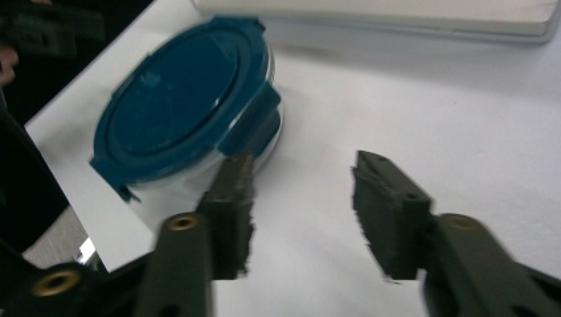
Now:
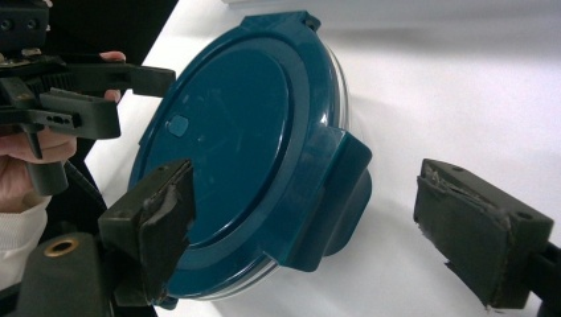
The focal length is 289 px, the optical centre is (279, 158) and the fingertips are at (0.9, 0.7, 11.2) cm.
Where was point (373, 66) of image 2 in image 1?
[299, 70]
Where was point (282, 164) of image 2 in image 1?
[227, 97]
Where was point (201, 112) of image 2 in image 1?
[172, 71]
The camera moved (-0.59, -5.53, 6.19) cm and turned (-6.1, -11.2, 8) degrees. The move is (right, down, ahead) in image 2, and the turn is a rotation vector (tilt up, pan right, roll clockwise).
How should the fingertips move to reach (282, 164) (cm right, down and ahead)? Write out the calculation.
Same point in image 1: (227, 97)
Lens distortion: small
With the camera's turn undone = (227, 97) rotated by (6.1, 11.2, -8) degrees = (273, 70)
Shift in y = 70 - 164 = -94 px
Pixels from centre = 70 - 158 = -88 px
Depth = (focal length * move down - pixels from centre * move ahead) / shift = (289 * (-5.53) - (-88) * 6.19) / (-94) = (-1598.17 - (-544.72)) / (-94) = -1053.45 / (-94) = 11.2 cm
Right of the camera = (x - centre x) * depth / focal length = (282 - 279) * 11.2 / 289 = 0.1 cm
Down from the camera = (y - centre y) * depth / focal length = (164 - 158) * 11.2 / 289 = 0.2 cm
From the fingertips = (right, down, depth) - fingertips = (0.1, 0.2, 11.2) - (0.9, 0.7, 11.2) = (-0.8, -0.5, 0.0) cm
Between the fingers? yes
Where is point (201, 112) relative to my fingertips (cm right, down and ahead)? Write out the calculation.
Same point in image 1: (172, 71)
Lens distortion: small
With the camera's turn undone = (172, 71) rotated by (6.1, 11.2, -8) degrees = (217, 54)
Shift in y = 54 - 112 = -58 px
Pixels from centre = 54 - 158 = -104 px
Depth = (focal length * move down - pixels from centre * move ahead) / shift = (289 * (-5.53) - (-104) * 6.19) / (-58) = (-1598.17 - (-643.76)) / (-58) = -954.41 / (-58) = 16.5 cm
Right of the camera = (x - centre x) * depth / focal length = (201 - 279) * 16.5 / 289 = -4.5 cm
Down from the camera = (y - centre y) * depth / focal length = (112 - 158) * 16.5 / 289 = -2.6 cm
From the fingertips = (right, down, depth) - fingertips = (-4.5, -2.6, 16.5) - (0.9, 0.7, 11.2) = (-5.4, -3.3, 5.3) cm
Between the fingers? no
